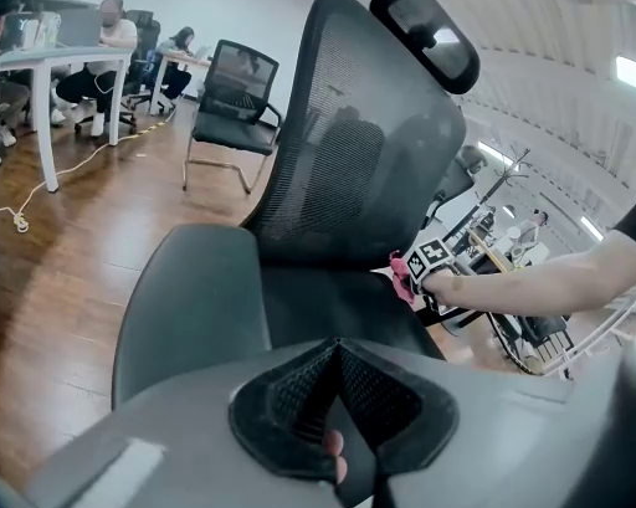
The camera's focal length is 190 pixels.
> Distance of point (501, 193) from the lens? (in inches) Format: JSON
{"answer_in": 90.9}
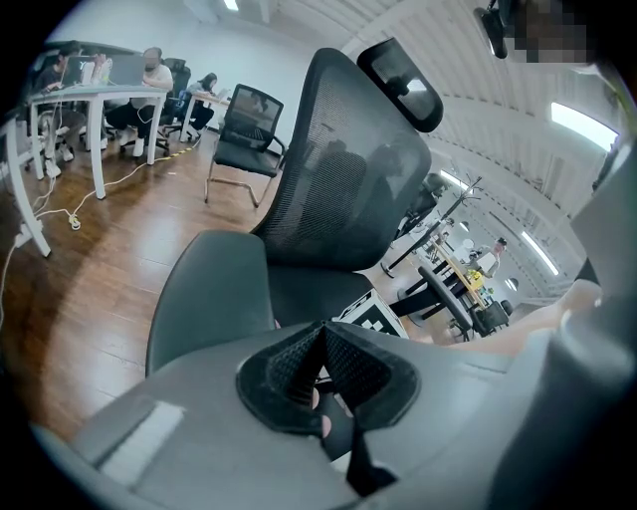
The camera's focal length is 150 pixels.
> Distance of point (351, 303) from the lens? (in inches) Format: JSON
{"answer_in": 17.3}
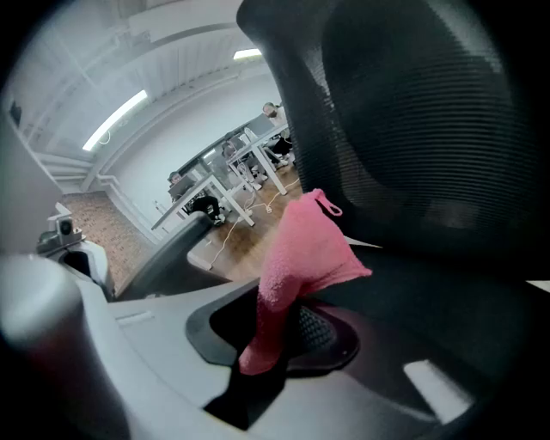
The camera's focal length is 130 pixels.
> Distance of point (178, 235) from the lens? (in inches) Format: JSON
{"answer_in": 4.8}
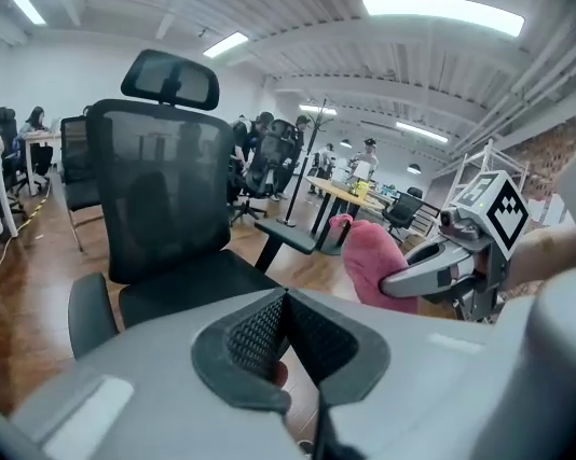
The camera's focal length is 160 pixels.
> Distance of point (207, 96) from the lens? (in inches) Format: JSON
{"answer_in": 17.5}
